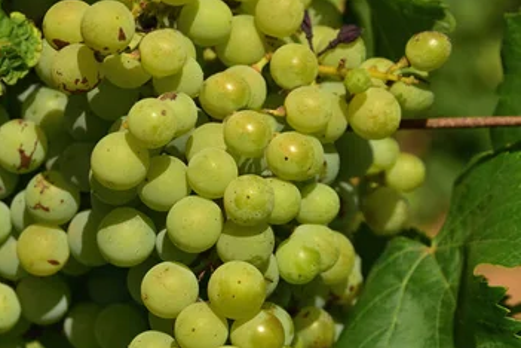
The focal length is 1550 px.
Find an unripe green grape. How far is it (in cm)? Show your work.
Pixel: (236, 290)
Edge pixels: (221, 265), (251, 316)
Span in pixels = sqrt((251 - 221)**2 + (316 - 265)**2) = 59 px
Real span ~ 1.5 cm
Depth = focal length * real span / span in pixels = 1550 * 1.5 / 59 = 39.4 cm
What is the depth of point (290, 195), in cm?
42.2
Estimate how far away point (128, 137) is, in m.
0.41
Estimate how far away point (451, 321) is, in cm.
45.5
